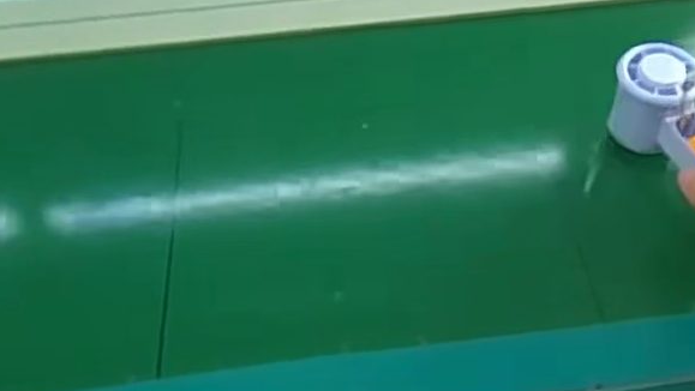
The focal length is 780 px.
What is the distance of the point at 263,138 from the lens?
155.3 centimetres

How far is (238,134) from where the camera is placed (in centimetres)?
158.9

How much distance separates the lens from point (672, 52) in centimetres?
51.8

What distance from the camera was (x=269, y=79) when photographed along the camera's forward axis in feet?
4.924

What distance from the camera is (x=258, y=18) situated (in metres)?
1.287

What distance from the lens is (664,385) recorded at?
438mm
